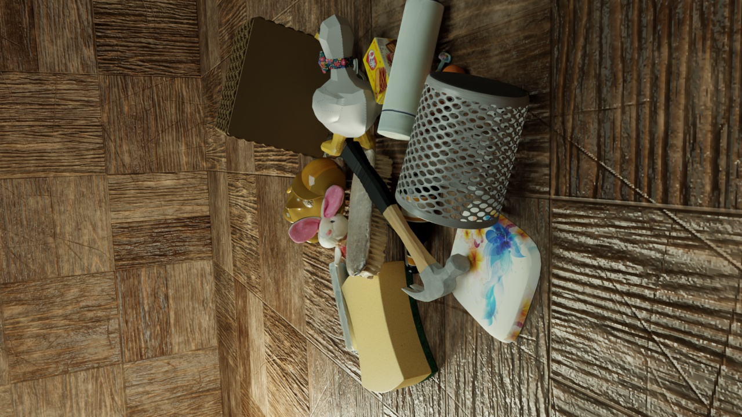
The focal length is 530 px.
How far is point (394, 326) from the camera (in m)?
1.049
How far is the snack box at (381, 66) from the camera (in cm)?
96.9
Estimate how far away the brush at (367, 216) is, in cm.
104.9
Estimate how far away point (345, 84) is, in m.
0.982
